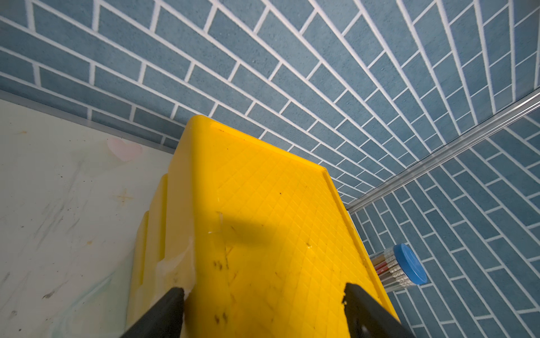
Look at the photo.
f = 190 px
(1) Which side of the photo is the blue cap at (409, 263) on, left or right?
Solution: Right.
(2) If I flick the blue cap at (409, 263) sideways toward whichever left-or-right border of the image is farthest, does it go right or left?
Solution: Left.
